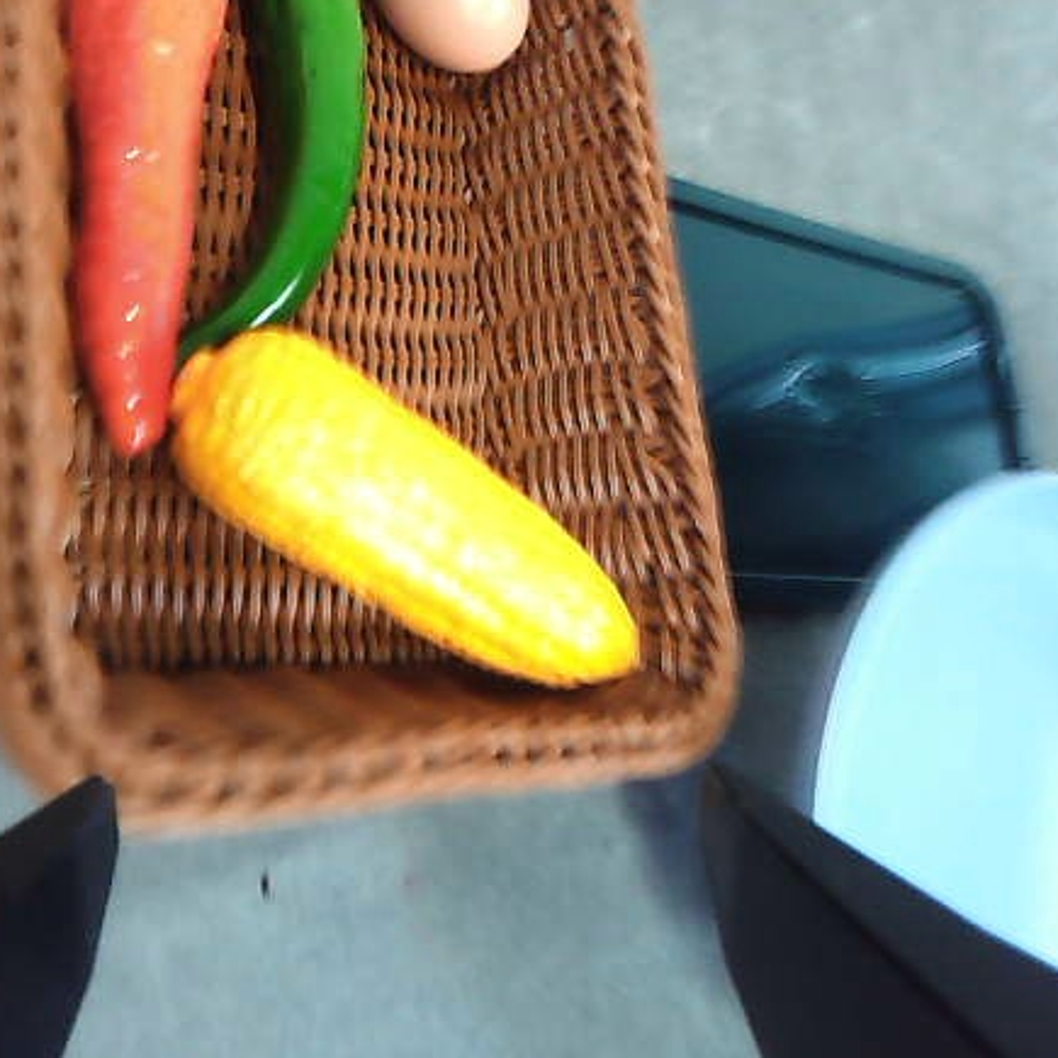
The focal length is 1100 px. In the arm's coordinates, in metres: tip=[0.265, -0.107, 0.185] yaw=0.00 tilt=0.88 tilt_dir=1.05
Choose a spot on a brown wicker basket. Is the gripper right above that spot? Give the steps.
Brown wicker basket: at (344, 755)
Where the gripper would land: (49, 891)
Offset right in the image: about 0.041 m
Offset up in the image: about 0.024 m
Image right, in the arm's axes = (cos(yaw), sin(yaw)) = (cos(0.00), sin(0.00)) = (1.000, 0.000)
Image up, in the arm's axes = (-sin(yaw), cos(yaw)) = (0.000, 1.000)
Move = offset right * image right + offset up * image up = 0.041 * (1.000, 0.000) + 0.024 * (0.000, 1.000) = (0.041, 0.024) m
Target = tip + move = (0.265, -0.107) + (0.041, 0.024) = (0.306, -0.083) m
Distance to move = sqrt(0.041^2 + 0.024^2) = 0.048 m
Lined up (within 0.02 m)? 0.048 >= 0.02, so no
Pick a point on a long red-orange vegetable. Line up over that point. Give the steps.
Long red-orange vegetable: at (142, 147)
Where the gripper would land: (49, 891)
Offset right in the image: about -0.011 m (measured in the arm's xy plane; from this camera angle, the point appears right of the landing spot)
Offset up in the image: about 0.167 m
Image right, in the arm's axes = (cos(yaw), sin(yaw)) = (cos(0.00), sin(0.00)) = (1.000, 0.000)
Image up, in the arm's axes = (-sin(yaw), cos(yaw)) = (0.000, 1.000)
Move = offset right * image right + offset up * image up = -0.011 * (1.000, 0.000) + 0.167 * (0.000, 1.000) = (-0.011, 0.167) m
Target = tip + move = (0.265, -0.107) + (-0.011, 0.167) = (0.254, 0.060) m
Distance to move = sqrt((-0.011)^2 + 0.167^2) = 0.167 m
Lined up to begin with (within 0.02 m)? 0.167 >= 0.02, so no
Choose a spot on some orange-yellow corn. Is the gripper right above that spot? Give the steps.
Orange-yellow corn: at (395, 521)
Where the gripper would land: (49, 891)
Offset right in the image: about 0.055 m
Offset up in the image: about 0.081 m
Image right, in the arm's axes = (cos(yaw), sin(yaw)) = (cos(0.00), sin(0.00)) = (1.000, 0.000)
Image up, in the arm's axes = (-sin(yaw), cos(yaw)) = (0.000, 1.000)
Move = offset right * image right + offset up * image up = 0.055 * (1.000, 0.000) + 0.081 * (0.000, 1.000) = (0.055, 0.081) m
Target = tip + move = (0.265, -0.107) + (0.055, 0.081) = (0.320, -0.026) m
Distance to move = sqrt(0.055^2 + 0.081^2) = 0.098 m
Lined up (within 0.02 m)? 0.098 >= 0.02, so no
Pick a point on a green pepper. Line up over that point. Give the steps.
Green pepper: at (310, 122)
Where the gripper would land: (49, 891)
Offset right in the image: about 0.031 m
Offset up in the image: about 0.193 m
Image right, in the arm's axes = (cos(yaw), sin(yaw)) = (cos(0.00), sin(0.00)) = (1.000, 0.000)
Image up, in the arm's axes = (-sin(yaw), cos(yaw)) = (0.000, 1.000)
Move = offset right * image right + offset up * image up = 0.031 * (1.000, 0.000) + 0.193 * (0.000, 1.000) = (0.031, 0.193) m
Target = tip + move = (0.265, -0.107) + (0.031, 0.193) = (0.296, 0.086) m
Distance to move = sqrt(0.031^2 + 0.193^2) = 0.195 m
Lined up to begin with (within 0.02 m)? 0.195 >= 0.02, so no
